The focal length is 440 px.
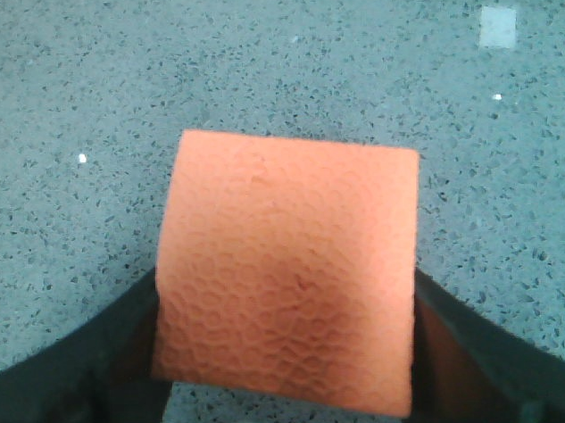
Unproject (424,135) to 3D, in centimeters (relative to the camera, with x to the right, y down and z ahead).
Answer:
(5.6, -3.0, 17.4)

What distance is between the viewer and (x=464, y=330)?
0.266 ft

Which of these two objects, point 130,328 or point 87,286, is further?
point 87,286

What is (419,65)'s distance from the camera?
0.184 metres

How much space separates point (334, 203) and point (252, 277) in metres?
0.026

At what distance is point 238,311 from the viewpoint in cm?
9.8

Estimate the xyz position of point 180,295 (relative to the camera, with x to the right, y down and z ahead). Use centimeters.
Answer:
(-2.3, 1.9, 9.8)

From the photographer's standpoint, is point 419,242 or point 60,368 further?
point 419,242

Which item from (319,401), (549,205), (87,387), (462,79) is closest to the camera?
(87,387)

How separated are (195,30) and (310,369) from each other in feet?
0.564

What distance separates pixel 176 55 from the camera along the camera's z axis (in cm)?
20.4

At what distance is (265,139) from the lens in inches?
4.35

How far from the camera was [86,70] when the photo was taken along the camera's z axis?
209 millimetres

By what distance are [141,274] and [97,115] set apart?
0.261 feet

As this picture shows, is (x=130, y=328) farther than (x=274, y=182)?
No

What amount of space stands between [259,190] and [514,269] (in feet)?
0.331

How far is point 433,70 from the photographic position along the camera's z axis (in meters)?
0.183

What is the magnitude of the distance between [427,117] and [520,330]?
85mm

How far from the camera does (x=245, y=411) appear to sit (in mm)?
151

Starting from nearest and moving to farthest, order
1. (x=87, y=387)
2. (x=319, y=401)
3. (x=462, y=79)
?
1. (x=87, y=387)
2. (x=319, y=401)
3. (x=462, y=79)

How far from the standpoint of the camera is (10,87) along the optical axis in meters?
0.213

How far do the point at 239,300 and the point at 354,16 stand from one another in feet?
0.502

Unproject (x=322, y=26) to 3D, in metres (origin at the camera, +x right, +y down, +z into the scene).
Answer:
(0.018, -0.085, 0.198)
